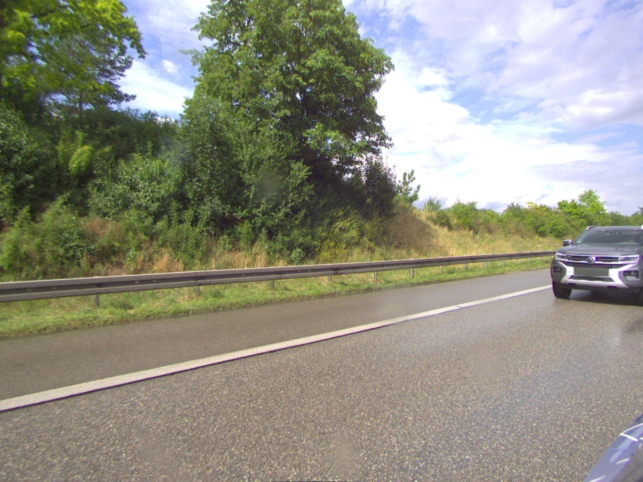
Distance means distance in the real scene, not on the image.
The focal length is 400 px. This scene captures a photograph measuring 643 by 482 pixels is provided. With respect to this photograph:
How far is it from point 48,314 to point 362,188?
16.9 m

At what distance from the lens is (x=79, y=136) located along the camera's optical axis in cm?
1115

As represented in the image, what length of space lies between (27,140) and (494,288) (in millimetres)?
13221

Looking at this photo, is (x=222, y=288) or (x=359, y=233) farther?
(x=359, y=233)

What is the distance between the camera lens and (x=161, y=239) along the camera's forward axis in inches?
456

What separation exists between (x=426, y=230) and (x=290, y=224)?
1296 cm

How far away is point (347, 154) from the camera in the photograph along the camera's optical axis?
54.6ft

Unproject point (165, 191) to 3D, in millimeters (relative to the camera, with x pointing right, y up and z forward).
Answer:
(-4842, 1466, 12251)

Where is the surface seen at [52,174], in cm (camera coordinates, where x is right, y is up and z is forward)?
(-743, 178, 1081)

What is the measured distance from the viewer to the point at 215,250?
12689mm

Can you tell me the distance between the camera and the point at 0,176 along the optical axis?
928 centimetres

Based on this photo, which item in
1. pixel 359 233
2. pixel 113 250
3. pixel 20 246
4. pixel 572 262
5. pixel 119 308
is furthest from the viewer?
pixel 359 233

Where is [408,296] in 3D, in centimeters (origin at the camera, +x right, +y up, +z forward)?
(218, -132, 1004)

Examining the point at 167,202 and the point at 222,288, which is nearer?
the point at 222,288

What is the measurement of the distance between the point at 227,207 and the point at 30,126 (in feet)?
20.4

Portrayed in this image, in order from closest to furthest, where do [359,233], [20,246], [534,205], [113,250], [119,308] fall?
[119,308], [20,246], [113,250], [359,233], [534,205]

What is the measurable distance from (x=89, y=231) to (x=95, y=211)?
4.04 feet

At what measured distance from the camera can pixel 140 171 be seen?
39.8 feet

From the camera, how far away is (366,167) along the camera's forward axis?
22797 millimetres

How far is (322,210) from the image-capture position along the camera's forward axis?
56.9 feet

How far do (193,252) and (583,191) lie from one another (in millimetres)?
73004

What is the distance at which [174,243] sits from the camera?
1175 centimetres

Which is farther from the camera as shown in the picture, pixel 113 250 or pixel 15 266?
pixel 113 250
